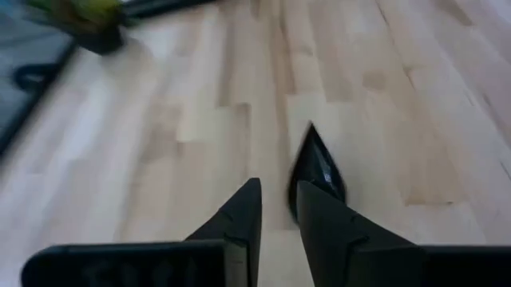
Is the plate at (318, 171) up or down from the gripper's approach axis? down
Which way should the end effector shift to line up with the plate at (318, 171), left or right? right
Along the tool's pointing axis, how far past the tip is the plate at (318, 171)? 9.6 cm
